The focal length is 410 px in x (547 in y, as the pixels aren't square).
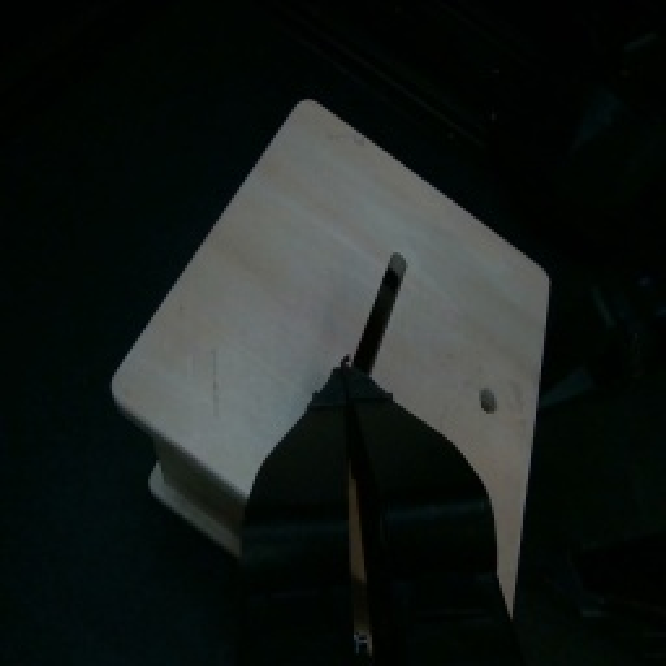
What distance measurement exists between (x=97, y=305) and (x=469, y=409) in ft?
0.715

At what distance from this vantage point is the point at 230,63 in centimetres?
34.7

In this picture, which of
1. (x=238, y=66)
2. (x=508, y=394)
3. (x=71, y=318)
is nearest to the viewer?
(x=508, y=394)

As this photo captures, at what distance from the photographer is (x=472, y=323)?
17.2cm

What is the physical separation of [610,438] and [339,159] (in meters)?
0.274

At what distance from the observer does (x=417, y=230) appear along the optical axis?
0.180 m

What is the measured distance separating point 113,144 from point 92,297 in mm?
95

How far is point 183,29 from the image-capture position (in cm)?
34.6

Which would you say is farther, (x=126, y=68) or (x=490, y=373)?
(x=126, y=68)

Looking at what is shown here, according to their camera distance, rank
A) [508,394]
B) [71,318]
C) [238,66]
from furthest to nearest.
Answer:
1. [238,66]
2. [71,318]
3. [508,394]

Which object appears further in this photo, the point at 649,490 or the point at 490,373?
the point at 649,490

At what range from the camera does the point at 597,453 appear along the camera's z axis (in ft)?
0.993

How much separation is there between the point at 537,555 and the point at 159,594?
0.747 feet

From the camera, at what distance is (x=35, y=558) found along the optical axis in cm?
19.5

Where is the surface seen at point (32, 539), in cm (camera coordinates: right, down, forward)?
(-14.8, 7.5, 19.7)

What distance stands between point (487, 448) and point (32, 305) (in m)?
0.253

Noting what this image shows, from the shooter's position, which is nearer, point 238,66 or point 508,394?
point 508,394

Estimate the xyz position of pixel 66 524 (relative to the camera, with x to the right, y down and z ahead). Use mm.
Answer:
(-135, 71, 203)

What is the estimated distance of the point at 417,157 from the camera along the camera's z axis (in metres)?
0.371

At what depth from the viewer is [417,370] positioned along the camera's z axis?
6.21 inches

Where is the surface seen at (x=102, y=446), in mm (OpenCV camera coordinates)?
(-125, 45, 219)

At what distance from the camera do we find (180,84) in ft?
1.065

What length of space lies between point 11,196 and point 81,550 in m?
0.175
